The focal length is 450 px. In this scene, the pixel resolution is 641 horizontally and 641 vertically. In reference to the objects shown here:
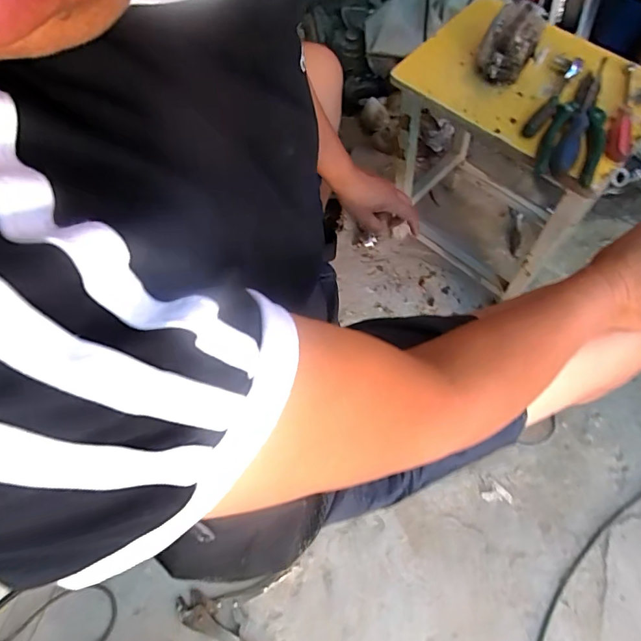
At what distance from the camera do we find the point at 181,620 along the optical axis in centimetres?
73.4

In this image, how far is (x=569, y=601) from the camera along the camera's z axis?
2.299ft

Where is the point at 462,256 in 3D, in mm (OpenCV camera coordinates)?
(297, -135, 925)

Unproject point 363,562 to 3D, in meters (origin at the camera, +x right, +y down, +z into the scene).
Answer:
(0.071, 0.387, 0.753)

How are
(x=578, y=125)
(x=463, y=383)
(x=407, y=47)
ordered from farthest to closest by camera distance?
(x=407, y=47), (x=578, y=125), (x=463, y=383)

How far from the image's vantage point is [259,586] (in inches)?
29.42

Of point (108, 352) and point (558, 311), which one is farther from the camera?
point (558, 311)

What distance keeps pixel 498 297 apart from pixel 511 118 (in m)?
0.400

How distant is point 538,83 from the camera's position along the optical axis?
23.57 inches

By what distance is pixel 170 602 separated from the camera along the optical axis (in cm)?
74.9

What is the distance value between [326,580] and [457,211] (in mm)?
816

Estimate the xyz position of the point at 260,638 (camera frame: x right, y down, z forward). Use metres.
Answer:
(-0.089, 0.477, 0.719)

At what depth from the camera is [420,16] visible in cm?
96.9

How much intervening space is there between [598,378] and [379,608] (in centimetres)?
52.2

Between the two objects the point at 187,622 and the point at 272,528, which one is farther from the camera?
the point at 187,622

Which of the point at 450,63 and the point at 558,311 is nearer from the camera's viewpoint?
the point at 558,311

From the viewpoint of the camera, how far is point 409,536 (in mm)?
766

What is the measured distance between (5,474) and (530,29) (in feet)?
2.209

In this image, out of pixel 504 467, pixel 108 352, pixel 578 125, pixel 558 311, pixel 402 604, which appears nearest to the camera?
pixel 108 352

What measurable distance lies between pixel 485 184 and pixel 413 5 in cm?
43.9

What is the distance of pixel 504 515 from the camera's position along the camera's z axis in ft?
2.513

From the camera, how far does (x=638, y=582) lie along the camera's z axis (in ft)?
2.301

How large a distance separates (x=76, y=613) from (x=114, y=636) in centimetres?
7.0
